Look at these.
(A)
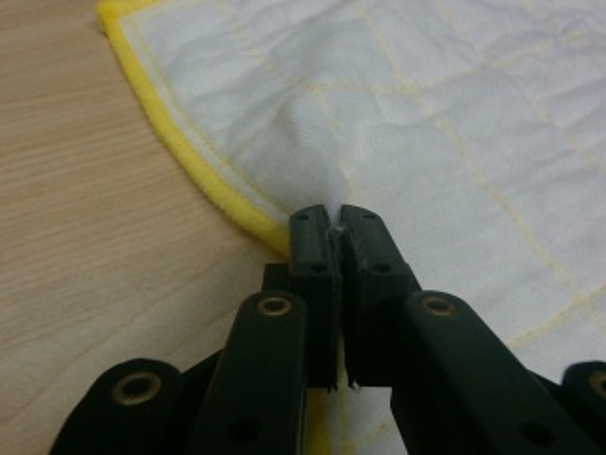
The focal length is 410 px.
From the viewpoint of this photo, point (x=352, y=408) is 8.7 centimetres away.
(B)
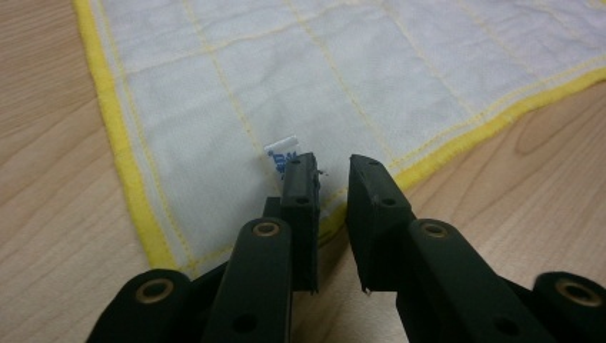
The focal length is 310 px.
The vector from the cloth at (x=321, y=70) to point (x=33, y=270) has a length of 12.9 centimetres.
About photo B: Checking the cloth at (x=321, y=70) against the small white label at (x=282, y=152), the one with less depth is the small white label.
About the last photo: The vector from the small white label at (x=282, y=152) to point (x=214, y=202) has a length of 3.2 centimetres.
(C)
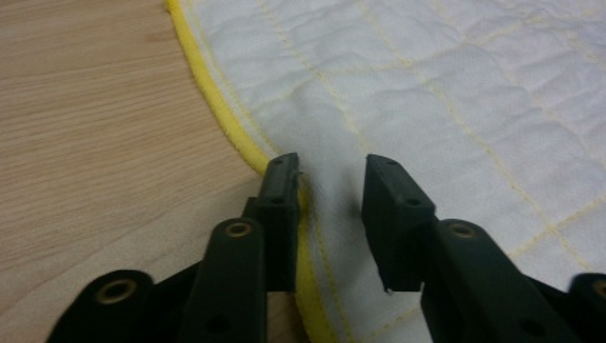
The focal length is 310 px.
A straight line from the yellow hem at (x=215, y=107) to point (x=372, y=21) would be 10.0 centimetres long.
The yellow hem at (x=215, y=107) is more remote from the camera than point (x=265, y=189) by 4.9 centimetres.
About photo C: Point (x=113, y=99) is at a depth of 13.0 centimetres.
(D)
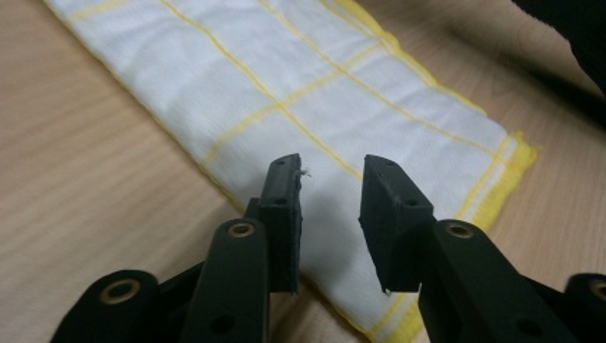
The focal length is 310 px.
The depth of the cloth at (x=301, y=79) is 15.8 centimetres.
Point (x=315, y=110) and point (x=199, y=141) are 5.7 centimetres apart.
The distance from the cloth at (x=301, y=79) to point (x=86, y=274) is 12.0 centimetres.
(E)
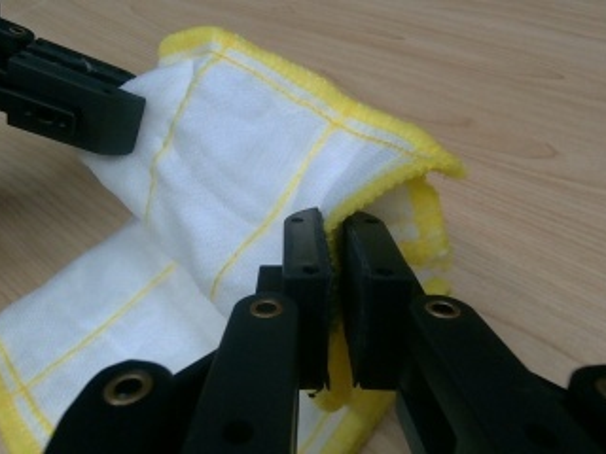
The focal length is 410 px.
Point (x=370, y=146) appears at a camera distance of 10.3 centimetres.
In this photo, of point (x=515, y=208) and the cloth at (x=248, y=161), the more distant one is point (x=515, y=208).
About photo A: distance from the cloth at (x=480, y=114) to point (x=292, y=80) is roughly 7.3 centimetres
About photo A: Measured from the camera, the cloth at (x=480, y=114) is 15.9 centimetres away.
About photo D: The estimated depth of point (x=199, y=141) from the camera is 12.3 centimetres.
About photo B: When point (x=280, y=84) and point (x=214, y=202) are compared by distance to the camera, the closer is point (x=214, y=202).
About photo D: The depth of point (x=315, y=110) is 15.1 centimetres.
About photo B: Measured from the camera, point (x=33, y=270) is 9.5 centimetres away.
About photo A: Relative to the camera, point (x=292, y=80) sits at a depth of 15.1 centimetres.
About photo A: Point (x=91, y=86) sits 14.4 centimetres from the camera.
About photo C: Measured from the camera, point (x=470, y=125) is 14.1 centimetres away.
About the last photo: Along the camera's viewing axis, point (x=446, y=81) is 24.0 centimetres out.
